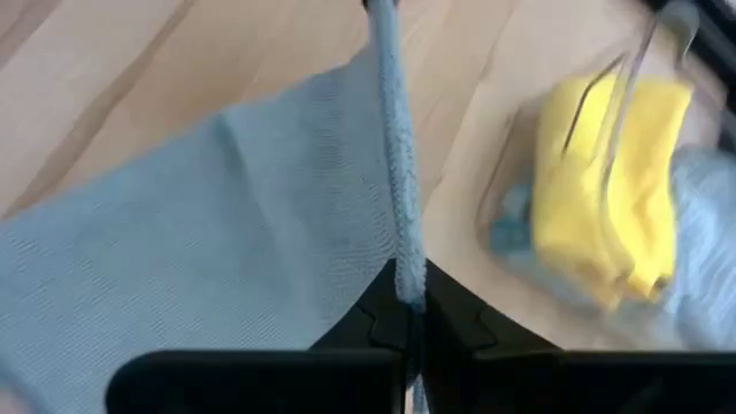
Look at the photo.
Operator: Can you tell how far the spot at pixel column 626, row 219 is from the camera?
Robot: I'd say 23.5cm.
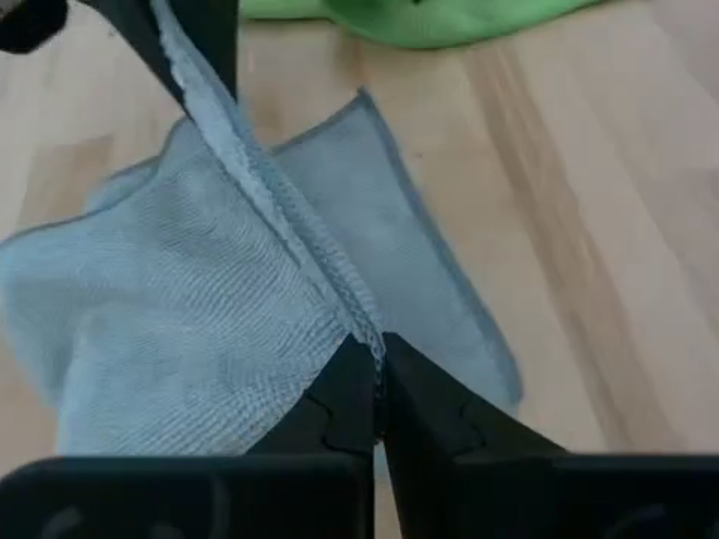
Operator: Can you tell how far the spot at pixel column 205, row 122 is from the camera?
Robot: I'd say 15.6cm.
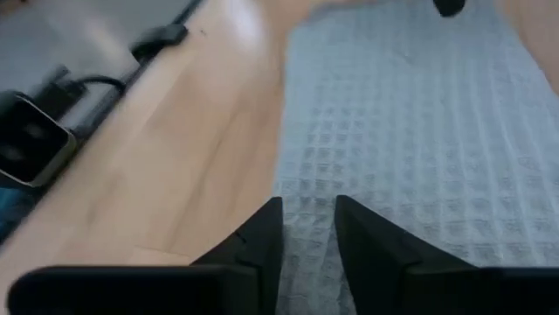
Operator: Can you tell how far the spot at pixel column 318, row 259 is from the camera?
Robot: I'd say 11.1cm.
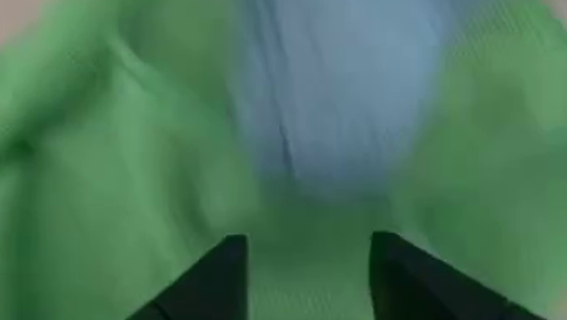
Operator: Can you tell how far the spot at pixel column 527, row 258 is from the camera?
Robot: I'd say 16.5cm.
